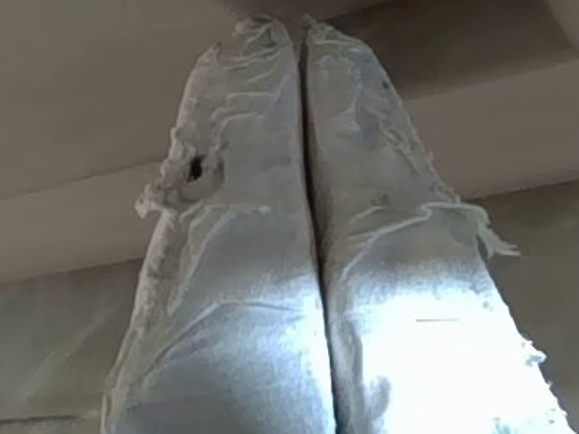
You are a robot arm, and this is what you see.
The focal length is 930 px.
true distance the point at x=489, y=179 to the point at x=538, y=186: 3 cm.
the point at x=23, y=311 distance from viewpoint: 32 cm.
the point at x=482, y=151 to the point at x=46, y=383 dist: 17 cm.
